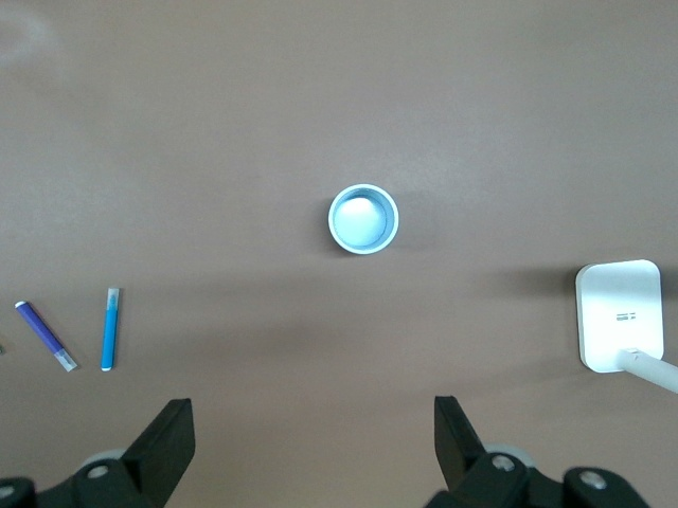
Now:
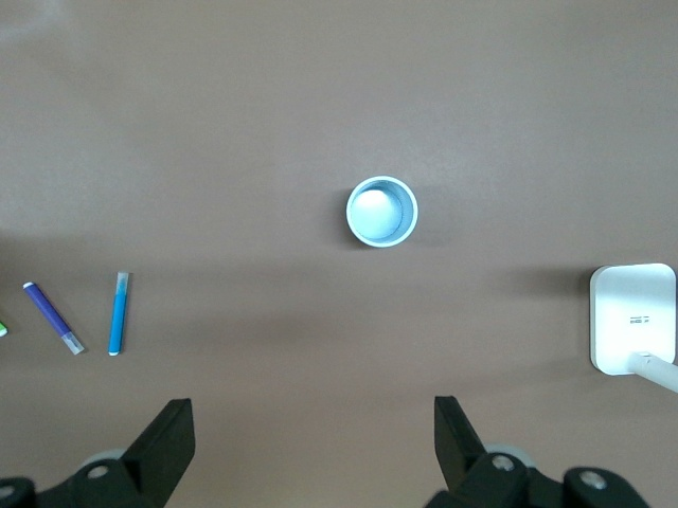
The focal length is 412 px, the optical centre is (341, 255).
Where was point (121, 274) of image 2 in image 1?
[111, 290]
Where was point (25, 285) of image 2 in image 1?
[17, 304]
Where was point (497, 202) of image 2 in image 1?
[479, 205]
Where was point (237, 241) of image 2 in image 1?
[225, 253]
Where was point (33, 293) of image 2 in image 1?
[25, 312]
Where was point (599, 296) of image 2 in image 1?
[585, 295]
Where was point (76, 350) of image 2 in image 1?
[69, 367]
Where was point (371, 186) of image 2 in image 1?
[353, 195]
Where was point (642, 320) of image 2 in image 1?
[629, 316]
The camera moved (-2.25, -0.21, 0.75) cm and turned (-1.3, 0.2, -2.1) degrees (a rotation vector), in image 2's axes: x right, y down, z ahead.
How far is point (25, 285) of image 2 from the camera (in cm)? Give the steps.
Same point in image 1: (17, 304)
Lens distortion: small
Corrected for the turn = (17, 304) rotated by (1.3, -0.2, 2.1) degrees = (14, 283)
Parallax in x = 14 - 25 = -11 px
Pixels from centre = 14 - 341 = -327 px
Depth = (focal length * move right - pixels from centre * move ahead) / parallax = (412 * (-2.25) - (-327) * 0.75) / (-11) = (-927 - (-245.25)) / (-11) = -681.75 / (-11) = 62.0 cm
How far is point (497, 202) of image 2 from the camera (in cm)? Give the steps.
Same point in image 1: (479, 205)
Lens distortion: small
Corrected for the turn = (479, 205) rotated by (1.3, -0.2, 2.1) degrees = (480, 201)
Parallax in x = 480 - 497 = -17 px
Pixels from centre = 480 - 341 = 139 px
Depth = (focal length * move right - pixels from centre * move ahead) / parallax = (412 * (-2.25) - 139 * 0.75) / (-17) = (-927 - 104.25) / (-17) = -1031.25 / (-17) = 60.7 cm
